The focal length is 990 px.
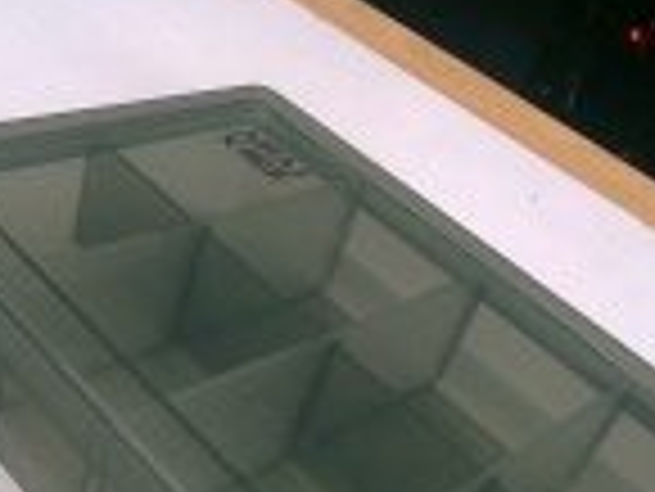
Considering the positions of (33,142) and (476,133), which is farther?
(476,133)

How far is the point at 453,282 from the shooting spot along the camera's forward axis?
0.890 feet

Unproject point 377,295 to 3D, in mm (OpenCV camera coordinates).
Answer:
(15, 16, 302)

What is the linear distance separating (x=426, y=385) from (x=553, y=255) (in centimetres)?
12.4

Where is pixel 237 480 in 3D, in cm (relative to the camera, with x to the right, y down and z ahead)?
(-1.7, 4.3, 17.5)

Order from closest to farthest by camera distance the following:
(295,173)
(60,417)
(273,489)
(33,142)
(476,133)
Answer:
(60,417)
(273,489)
(33,142)
(295,173)
(476,133)

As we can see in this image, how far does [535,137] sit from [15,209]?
0.332 m

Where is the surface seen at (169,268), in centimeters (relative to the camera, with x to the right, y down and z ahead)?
(-4.0, 0.6, 24.8)

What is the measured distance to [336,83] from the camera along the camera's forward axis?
0.460m

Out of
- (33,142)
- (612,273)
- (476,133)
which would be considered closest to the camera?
(33,142)

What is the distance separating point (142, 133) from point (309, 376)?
3.80 inches

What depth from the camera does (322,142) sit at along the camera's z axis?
30.0cm

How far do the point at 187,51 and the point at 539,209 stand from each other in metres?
0.169

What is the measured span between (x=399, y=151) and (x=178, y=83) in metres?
0.097

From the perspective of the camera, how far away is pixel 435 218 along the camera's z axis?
0.282 metres

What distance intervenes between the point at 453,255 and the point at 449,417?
1.80 inches

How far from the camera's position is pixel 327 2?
604 mm

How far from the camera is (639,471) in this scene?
0.239 meters

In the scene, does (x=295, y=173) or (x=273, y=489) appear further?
(x=295, y=173)

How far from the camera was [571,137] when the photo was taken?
0.547 m

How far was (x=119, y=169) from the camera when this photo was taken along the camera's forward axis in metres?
0.265

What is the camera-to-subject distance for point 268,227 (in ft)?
0.898
